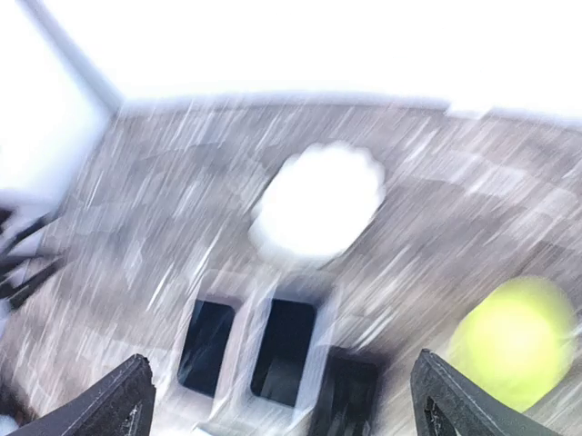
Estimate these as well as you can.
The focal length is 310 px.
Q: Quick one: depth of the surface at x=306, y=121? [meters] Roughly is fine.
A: Depth: 0.50 meters.
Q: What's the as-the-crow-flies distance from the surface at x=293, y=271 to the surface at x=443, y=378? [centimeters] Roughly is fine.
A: Roughly 30 centimeters.
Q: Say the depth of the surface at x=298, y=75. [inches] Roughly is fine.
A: Its depth is about 20 inches.
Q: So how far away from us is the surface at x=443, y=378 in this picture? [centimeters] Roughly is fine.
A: Roughly 8 centimeters.
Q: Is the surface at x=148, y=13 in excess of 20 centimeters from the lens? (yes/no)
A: Yes
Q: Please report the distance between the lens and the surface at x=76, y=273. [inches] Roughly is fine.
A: Approximately 19 inches.
